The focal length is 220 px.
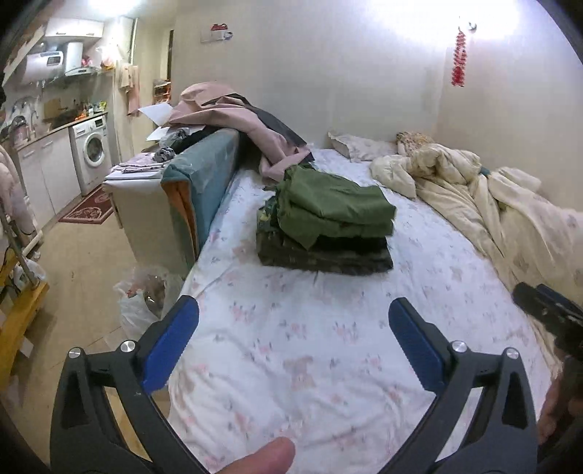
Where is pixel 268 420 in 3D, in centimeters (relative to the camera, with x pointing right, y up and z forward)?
(-3.8, -29.6, 26.5)

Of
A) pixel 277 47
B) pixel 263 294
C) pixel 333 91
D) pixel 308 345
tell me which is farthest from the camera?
pixel 333 91

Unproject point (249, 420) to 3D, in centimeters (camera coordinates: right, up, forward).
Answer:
(-6.9, -29.3, 25.9)

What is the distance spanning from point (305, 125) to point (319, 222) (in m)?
1.289

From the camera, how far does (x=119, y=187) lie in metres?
0.666

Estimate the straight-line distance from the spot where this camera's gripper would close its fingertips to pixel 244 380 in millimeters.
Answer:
296

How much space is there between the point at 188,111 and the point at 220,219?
2.642ft

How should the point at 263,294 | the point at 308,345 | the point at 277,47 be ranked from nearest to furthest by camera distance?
the point at 308,345 → the point at 263,294 → the point at 277,47

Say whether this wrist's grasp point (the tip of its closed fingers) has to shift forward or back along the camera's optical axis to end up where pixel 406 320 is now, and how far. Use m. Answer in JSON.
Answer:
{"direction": "back", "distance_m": 0.036}

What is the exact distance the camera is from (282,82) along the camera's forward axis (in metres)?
1.350

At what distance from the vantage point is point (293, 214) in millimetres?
538

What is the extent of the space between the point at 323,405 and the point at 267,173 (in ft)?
2.840

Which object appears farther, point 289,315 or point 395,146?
point 395,146

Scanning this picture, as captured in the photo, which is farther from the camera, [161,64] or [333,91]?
[161,64]

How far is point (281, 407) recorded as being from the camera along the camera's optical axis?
28.9cm

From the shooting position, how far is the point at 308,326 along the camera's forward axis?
433 millimetres

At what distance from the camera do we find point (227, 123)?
3.002 ft

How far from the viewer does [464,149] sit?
4.004 feet

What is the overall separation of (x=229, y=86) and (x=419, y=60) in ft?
5.038

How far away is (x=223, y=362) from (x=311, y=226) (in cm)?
35.9

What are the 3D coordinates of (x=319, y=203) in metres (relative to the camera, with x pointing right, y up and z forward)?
(0.065, 0.078, 0.553)

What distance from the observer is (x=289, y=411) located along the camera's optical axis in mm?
285

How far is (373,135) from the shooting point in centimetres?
160.7

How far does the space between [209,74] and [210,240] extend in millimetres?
1393

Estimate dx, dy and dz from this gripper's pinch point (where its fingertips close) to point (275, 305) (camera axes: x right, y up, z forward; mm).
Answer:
(-38, -118, 339)

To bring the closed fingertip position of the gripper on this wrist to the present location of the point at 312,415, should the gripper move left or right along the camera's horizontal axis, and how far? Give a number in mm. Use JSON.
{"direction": "right", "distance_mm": 32}

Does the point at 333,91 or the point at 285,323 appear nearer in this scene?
the point at 285,323
